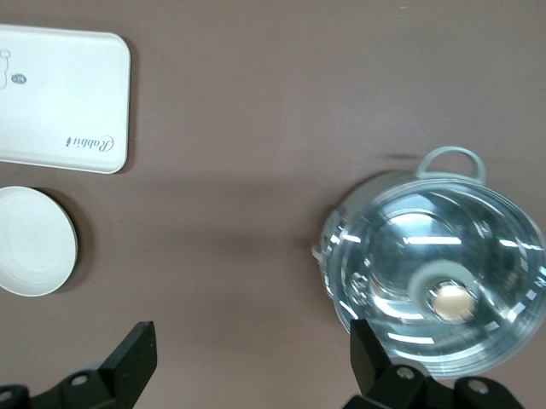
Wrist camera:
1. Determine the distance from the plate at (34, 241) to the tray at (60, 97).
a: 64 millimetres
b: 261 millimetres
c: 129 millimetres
b
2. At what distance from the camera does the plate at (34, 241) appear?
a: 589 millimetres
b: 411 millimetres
a
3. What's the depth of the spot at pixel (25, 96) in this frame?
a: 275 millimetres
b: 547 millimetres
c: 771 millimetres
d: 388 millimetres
b
